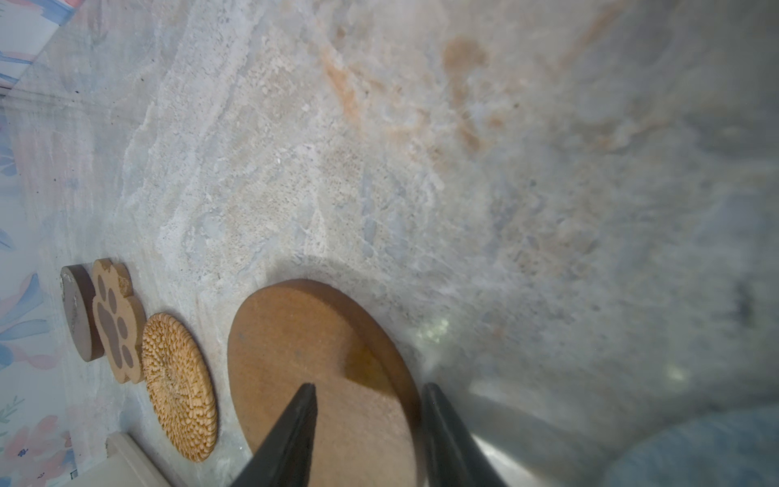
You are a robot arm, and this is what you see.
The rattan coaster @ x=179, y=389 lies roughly 180 millimeters from the fingertips.
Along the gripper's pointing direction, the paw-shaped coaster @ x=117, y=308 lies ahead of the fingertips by 138 millimeters.
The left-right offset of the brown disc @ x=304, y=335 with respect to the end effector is 25 millimeters left.
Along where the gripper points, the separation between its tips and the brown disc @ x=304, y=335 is 22 millimeters.
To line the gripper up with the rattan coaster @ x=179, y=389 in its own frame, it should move 136 millimeters left and 93 millimeters down.
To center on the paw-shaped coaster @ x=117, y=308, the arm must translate left.
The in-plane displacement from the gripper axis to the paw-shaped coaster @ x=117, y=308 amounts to 226 millimeters left and 74 millimeters down.
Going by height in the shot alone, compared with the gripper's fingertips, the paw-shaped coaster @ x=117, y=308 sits higher.
